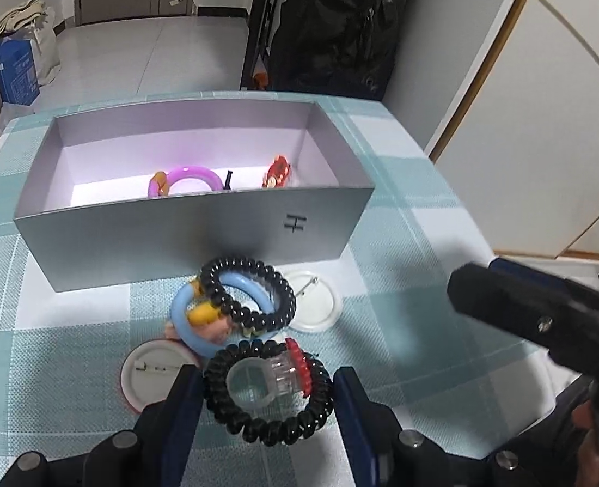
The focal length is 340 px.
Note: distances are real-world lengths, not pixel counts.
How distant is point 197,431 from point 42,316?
0.110 meters

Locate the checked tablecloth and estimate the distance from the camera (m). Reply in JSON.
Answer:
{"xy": [60, 358], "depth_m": 0.133}

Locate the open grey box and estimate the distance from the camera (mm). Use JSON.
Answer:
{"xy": [201, 233], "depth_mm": 161}

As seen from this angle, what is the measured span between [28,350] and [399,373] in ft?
0.691

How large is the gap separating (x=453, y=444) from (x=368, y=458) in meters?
0.129

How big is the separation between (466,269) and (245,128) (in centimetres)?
17.8

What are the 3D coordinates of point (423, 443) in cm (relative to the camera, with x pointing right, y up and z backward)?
(3.3, -4.9, -7.0)

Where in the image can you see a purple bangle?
[190,178]

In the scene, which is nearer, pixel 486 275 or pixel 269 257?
pixel 486 275

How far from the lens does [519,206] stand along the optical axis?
0.623 m

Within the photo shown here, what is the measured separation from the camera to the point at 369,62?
1.521 feet

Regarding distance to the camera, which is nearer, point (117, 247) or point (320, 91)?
point (117, 247)

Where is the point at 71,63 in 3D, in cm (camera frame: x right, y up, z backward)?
(-107.9, 95.8, -120.6)

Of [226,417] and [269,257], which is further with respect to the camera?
[269,257]

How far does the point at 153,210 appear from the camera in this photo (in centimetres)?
13.8

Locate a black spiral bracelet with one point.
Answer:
(267, 426)

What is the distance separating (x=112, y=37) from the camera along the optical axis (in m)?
1.481

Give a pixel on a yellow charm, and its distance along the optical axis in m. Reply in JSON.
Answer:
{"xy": [204, 315], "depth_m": 0.146}

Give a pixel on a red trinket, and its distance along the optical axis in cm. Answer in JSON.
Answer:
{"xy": [277, 176], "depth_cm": 23.5}

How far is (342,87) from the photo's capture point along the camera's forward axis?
1.618 feet

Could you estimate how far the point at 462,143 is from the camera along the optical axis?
1.516 feet

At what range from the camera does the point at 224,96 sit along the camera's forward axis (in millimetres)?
331

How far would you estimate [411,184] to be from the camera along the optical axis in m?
0.299
